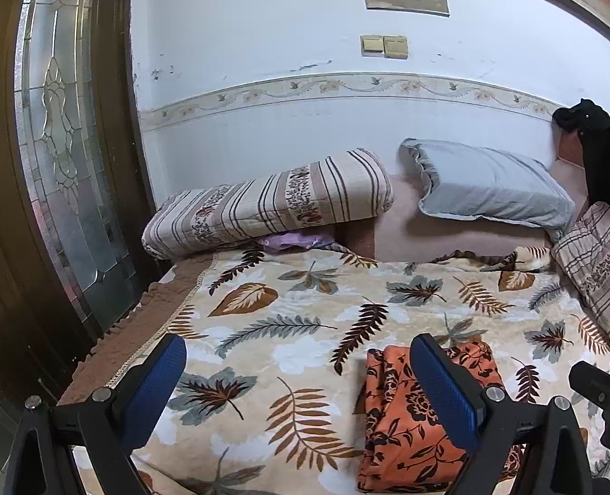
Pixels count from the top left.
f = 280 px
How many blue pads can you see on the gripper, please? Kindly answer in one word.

Two

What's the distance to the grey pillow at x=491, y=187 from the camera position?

Roughly 632 mm

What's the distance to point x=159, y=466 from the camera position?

Roughly 269 mm

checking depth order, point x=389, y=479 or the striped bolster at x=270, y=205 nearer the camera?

Point x=389, y=479

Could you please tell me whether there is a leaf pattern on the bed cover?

Yes, there is.

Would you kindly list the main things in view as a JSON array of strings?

["bed", "leaf-patterned bed cover", "striped bolster", "grey pillow", "orange floral fabric", "black cloth", "decorative glass panel", "wall switches", "gripper"]

